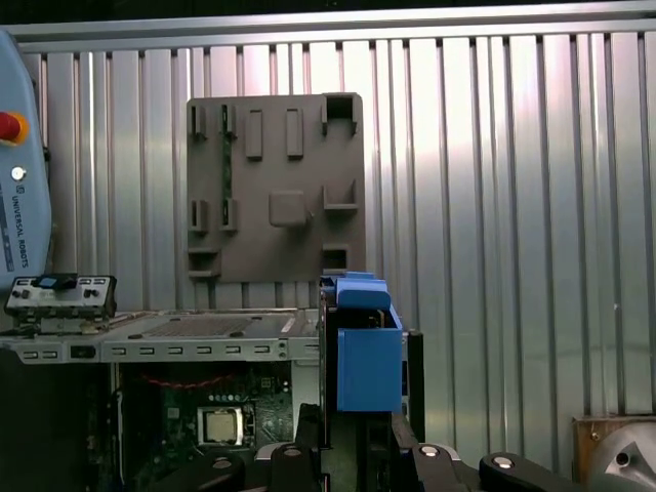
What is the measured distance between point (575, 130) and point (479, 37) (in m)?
0.16

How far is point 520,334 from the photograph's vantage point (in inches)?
18.60

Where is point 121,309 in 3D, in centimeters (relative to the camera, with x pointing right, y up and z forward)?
(-24.6, -6.9, 47.8)

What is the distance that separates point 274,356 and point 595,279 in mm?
395

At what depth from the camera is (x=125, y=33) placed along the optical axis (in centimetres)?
48.2

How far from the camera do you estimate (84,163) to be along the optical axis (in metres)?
0.48

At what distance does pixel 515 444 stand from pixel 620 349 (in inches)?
6.58

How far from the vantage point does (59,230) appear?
1.577 ft

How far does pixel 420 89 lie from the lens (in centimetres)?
47.8

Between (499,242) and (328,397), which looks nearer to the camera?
(328,397)

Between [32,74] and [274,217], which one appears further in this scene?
[32,74]

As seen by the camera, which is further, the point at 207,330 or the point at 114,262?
the point at 114,262

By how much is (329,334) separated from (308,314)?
1.074ft

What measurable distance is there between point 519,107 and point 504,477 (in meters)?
0.48

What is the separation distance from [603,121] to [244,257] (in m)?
0.45

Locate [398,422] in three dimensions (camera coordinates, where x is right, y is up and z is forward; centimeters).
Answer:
(2.2, -5.4, 12.8)

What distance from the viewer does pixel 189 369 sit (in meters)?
0.45

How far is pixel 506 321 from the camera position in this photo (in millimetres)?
473

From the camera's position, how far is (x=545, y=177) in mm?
474

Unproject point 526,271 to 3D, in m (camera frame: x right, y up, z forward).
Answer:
(0.232, -0.024, 0.473)

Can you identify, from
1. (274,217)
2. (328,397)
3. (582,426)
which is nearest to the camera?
(328,397)

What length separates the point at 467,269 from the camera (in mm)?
474

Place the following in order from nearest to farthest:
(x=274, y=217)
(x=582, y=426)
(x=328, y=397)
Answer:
1. (x=328, y=397)
2. (x=274, y=217)
3. (x=582, y=426)
